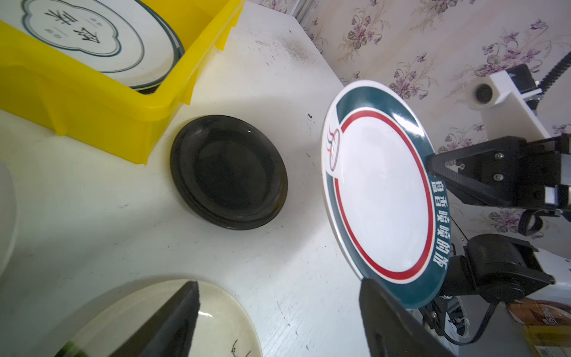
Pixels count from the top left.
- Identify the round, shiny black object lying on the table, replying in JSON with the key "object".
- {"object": "plate"}
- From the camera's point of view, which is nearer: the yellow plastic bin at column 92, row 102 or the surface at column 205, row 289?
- the yellow plastic bin at column 92, row 102
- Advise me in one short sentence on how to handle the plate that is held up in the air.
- Grip it firmly by the rim and lower it gently so it doesn't slip or chip.
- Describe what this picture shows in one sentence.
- A robot gripper holds up a white plate with a dark green rim and a red ring over a white table, where there are a black plate, a cream plate and a yellow bin with a plate in it.
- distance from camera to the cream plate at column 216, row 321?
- 18.3 cm
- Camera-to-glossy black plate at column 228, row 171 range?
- 25.8 cm
